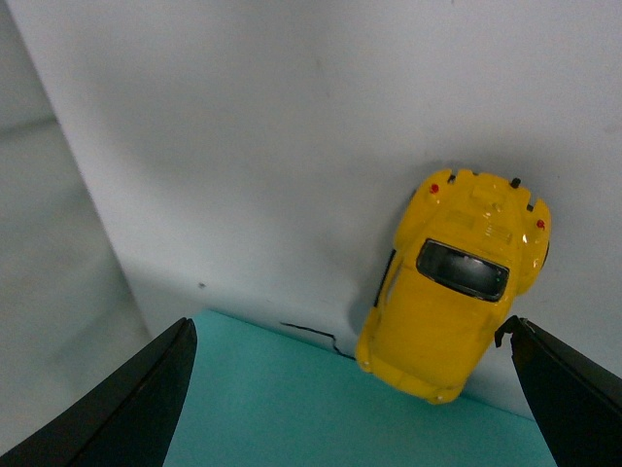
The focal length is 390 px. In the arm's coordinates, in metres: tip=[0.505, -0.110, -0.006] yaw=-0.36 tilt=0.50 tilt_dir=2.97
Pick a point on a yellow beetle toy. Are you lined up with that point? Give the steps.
Yellow beetle toy: pixel (457, 287)
Spot straight below the gripper: (388, 251)
Error right in the image ≈ 0.023 m
Error up in the image ≈ 0.002 m
Image right, in the arm's axes = (cos(yaw), sin(yaw)) = (cos(-0.36), sin(-0.36)) = (0.936, -0.352)
Image up, in the arm's axes = (-sin(yaw), cos(yaw)) = (0.352, 0.936)
Move = error right × image right + error up × image up = 0.023 × (0.936, -0.352) + 0.002 × (0.352, 0.936) = (0.022, -0.006) m
New position = tip + move = (0.505, -0.110) + (0.022, -0.006) = (0.527, -0.116) m
Length of the move = √(0.022² + (-0.006)²) = 0.023 m
Lined up (within 0.02 m)? 0.023 ≥ 0.02, so no
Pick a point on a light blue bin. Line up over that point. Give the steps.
Light blue bin: pixel (321, 409)
Spot straight below the gripper: (388, 251)
Error right in the image ≈ -0.014 m
Error up in the image ≈ -0.087 m
Image right, in the arm's axes = (cos(yaw), sin(yaw)) = (cos(-0.36), sin(-0.36)) = (0.936, -0.352)
Image up, in the arm's axes = (-sin(yaw), cos(yaw)) = (0.352, 0.936)
Move = error right × image right + error up × image up = -0.014 × (0.936, -0.352) + (-0.087) × (0.352, 0.936) = (-0.044, -0.077) m
New position = tip + move = (0.505, -0.110) + (-0.044, -0.077) = (0.461, -0.187) m
Length of the move = √((-0.044)² + (-0.077)²) = 0.089 m
Lined up already (within 0.02 m)? 0.089 ≥ 0.02, so no
